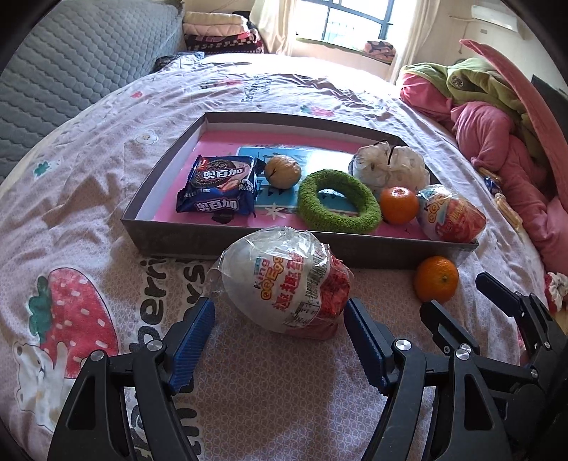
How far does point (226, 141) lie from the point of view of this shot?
0.263m.
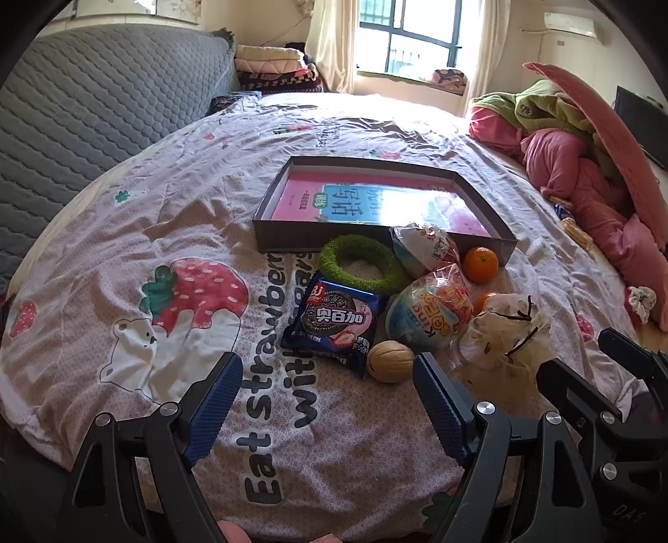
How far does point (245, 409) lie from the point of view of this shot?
0.152m.
